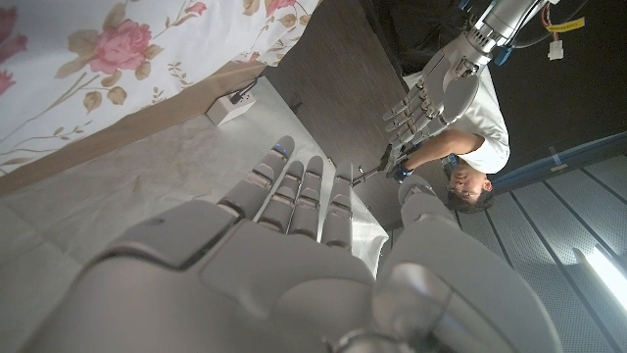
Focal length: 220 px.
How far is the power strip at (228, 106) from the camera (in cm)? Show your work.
Real size ≈ 14.7 cm
Endpoints: (208, 117), (252, 95)
Apparent size = √((252 − 208)² + (117 − 95)²) = 49 px
Depth = focal length × real size ÷ apparent size = 220 × 14.7 ÷ 49 = 66.0 cm
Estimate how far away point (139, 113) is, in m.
0.39
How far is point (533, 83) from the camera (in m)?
1.40
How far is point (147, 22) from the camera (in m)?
0.19
